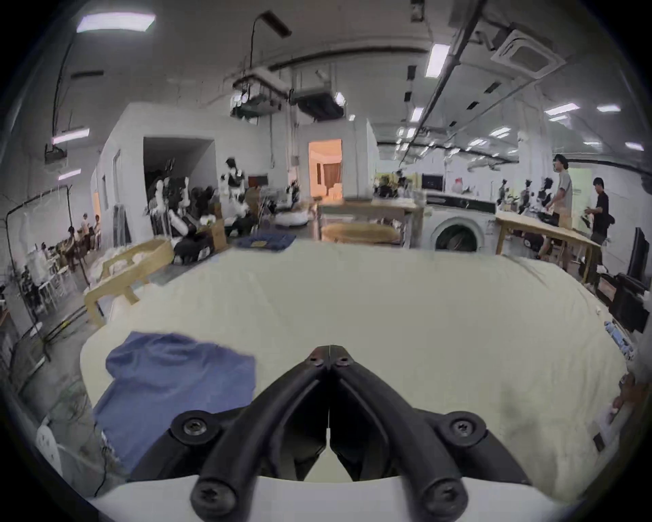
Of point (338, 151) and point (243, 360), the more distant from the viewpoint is point (338, 151).
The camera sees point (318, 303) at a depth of 1.6 ft.
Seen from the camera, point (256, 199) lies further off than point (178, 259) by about 7.0 ft.
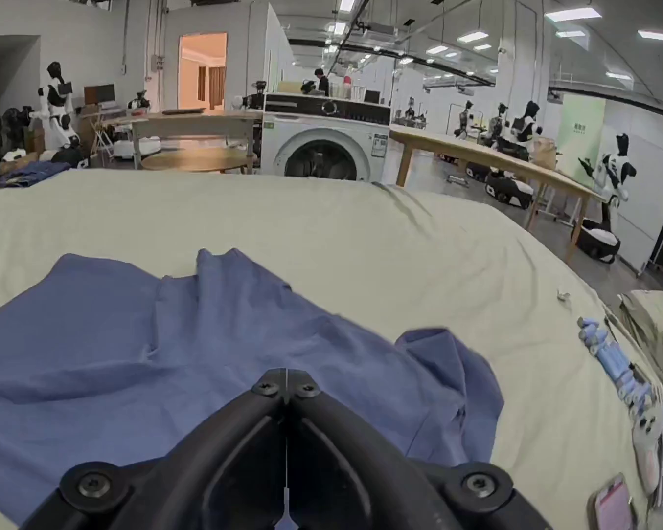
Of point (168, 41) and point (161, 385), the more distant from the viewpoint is point (168, 41).
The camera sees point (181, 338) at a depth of 0.8 ft.
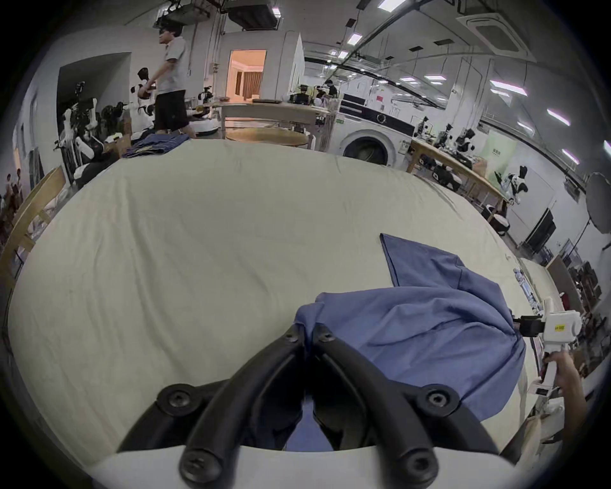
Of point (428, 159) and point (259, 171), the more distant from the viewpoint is point (428, 159).
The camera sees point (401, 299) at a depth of 0.6 ft.
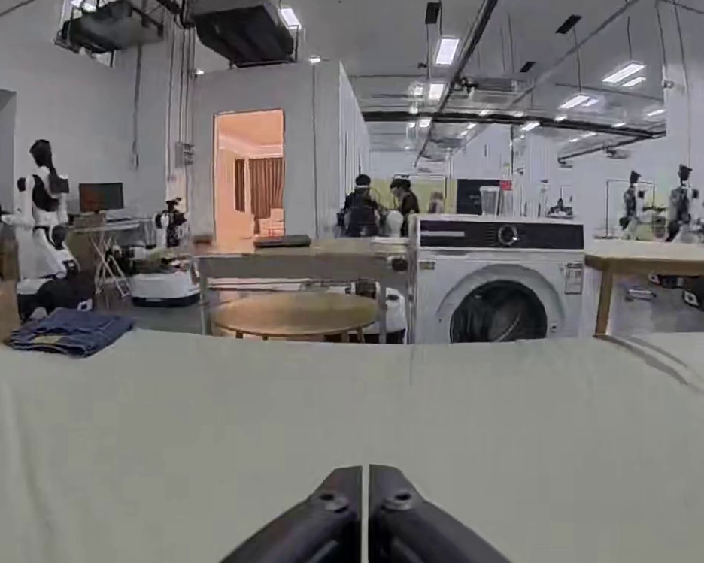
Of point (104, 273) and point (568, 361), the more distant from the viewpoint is point (104, 273).
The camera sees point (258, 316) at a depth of 5.8 ft.
